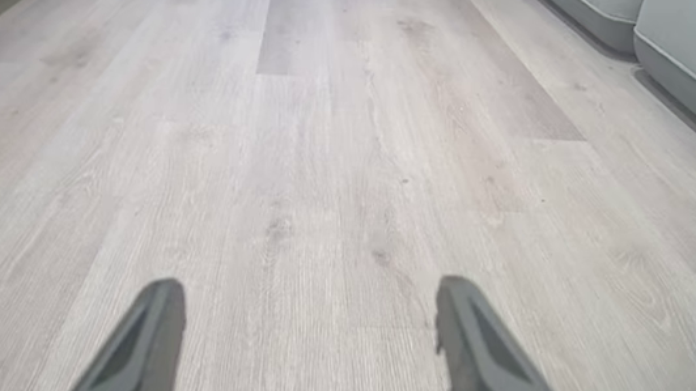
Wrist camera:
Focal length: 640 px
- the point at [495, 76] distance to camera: 1.7 m
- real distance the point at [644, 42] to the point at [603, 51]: 0.3 m
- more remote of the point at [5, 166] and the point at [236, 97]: the point at [236, 97]
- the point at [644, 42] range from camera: 1.7 m
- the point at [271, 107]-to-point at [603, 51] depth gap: 0.5 m
